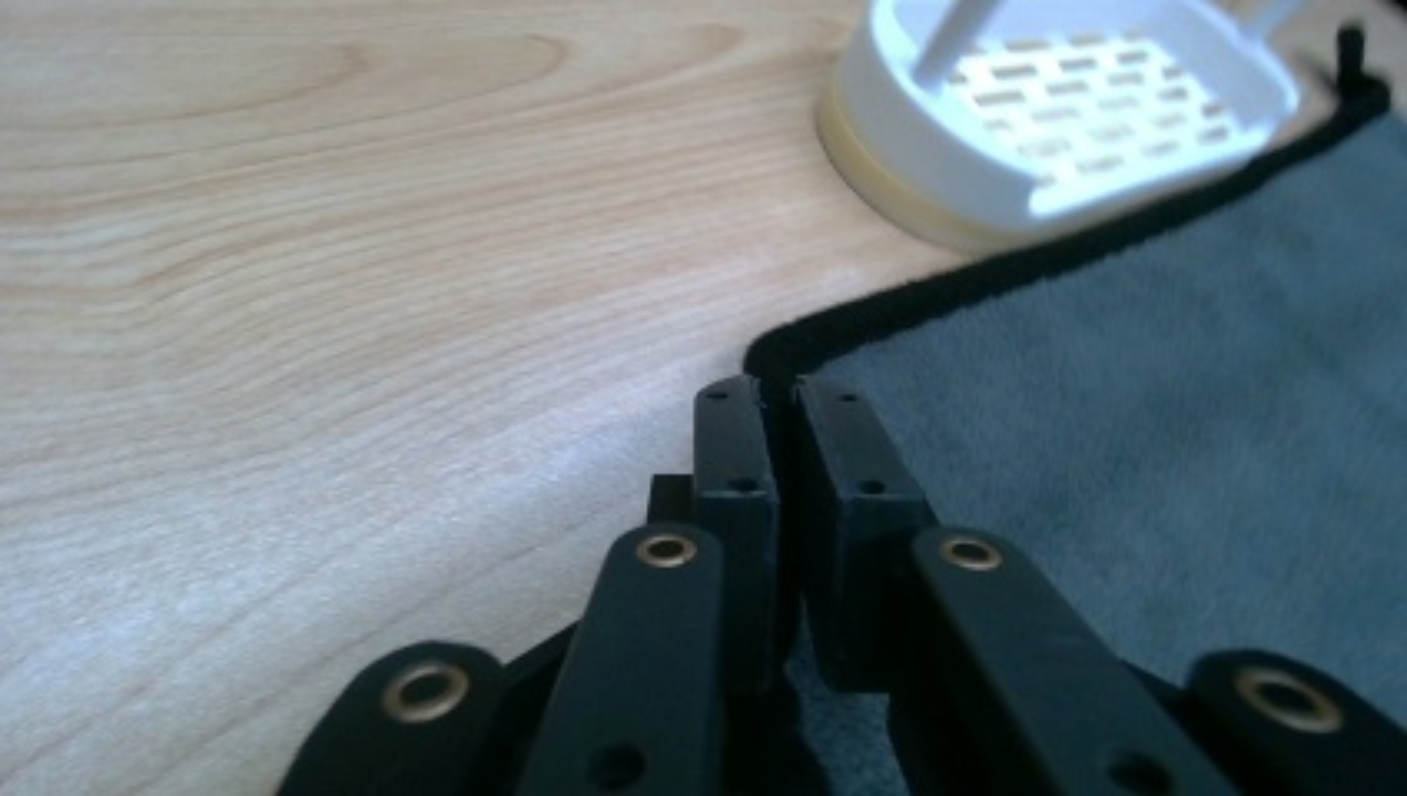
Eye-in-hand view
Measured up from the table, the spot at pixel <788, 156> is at 0.0 centimeters.
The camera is 10.1 centimeters above the table.
